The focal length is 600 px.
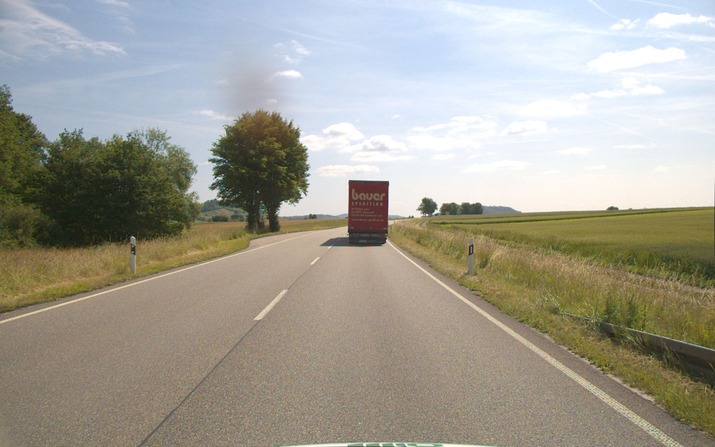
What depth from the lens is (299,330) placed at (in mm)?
8377

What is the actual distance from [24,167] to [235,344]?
2671 inches

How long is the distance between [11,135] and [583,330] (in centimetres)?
7665

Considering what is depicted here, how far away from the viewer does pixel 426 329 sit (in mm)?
8821

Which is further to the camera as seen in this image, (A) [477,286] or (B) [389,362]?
(A) [477,286]

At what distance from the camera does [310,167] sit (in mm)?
71555

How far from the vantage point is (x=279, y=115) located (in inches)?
2691

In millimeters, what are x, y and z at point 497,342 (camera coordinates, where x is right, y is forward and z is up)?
(1752, 7845, -1525)

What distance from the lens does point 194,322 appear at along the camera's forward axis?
9.07m

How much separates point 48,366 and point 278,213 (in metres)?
67.0

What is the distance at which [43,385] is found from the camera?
221 inches

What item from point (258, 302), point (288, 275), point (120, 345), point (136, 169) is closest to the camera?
point (120, 345)

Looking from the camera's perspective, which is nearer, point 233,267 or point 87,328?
point 87,328

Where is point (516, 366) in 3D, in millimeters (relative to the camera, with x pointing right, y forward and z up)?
(1651, 6494, -1512)

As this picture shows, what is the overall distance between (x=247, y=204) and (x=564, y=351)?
6037 cm

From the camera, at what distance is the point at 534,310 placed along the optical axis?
10.2m

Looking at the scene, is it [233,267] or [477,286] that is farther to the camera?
[233,267]

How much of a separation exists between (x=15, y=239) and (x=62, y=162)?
12.2m

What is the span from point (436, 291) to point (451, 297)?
2.69ft

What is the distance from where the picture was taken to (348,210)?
121 feet

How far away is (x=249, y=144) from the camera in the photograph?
212 feet

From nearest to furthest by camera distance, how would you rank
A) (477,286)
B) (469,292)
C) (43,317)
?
(43,317)
(469,292)
(477,286)

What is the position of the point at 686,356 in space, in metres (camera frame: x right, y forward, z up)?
(3.33, 6.19, -1.34)
